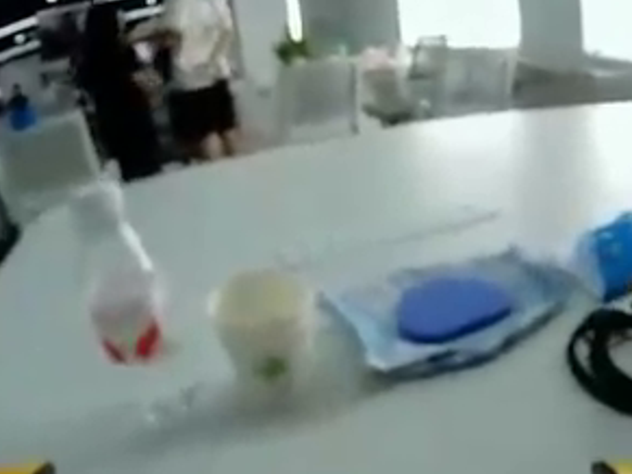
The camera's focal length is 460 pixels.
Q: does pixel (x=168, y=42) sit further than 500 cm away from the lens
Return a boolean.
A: false
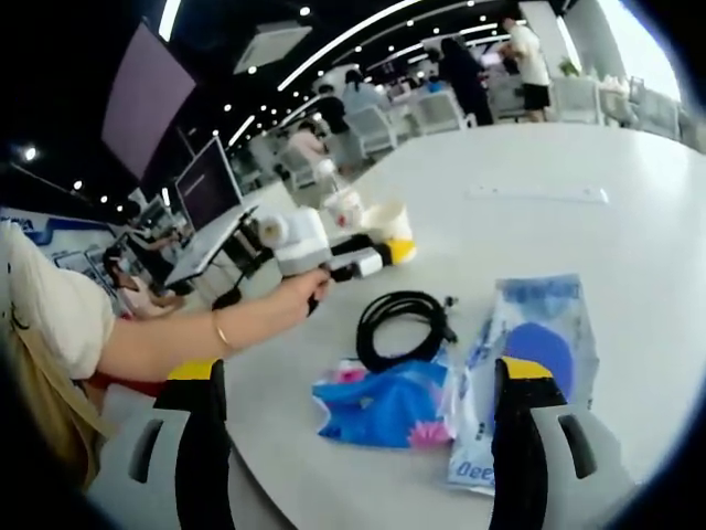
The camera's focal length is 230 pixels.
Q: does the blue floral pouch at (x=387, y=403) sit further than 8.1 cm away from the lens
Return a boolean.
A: true
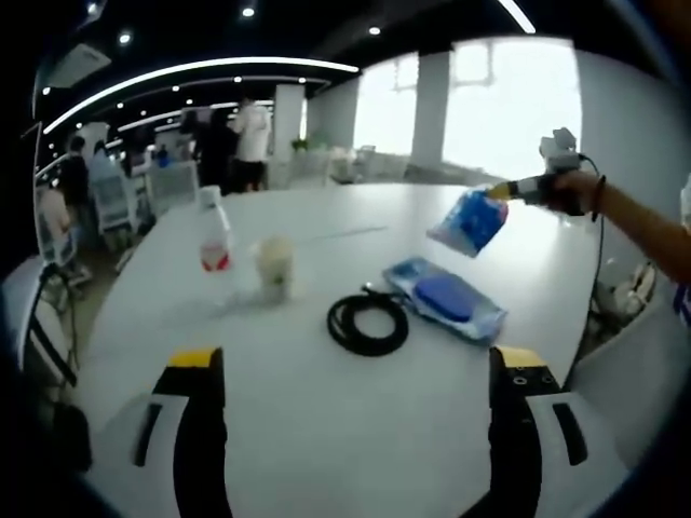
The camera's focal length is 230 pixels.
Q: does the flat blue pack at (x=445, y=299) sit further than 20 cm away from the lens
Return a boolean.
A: true
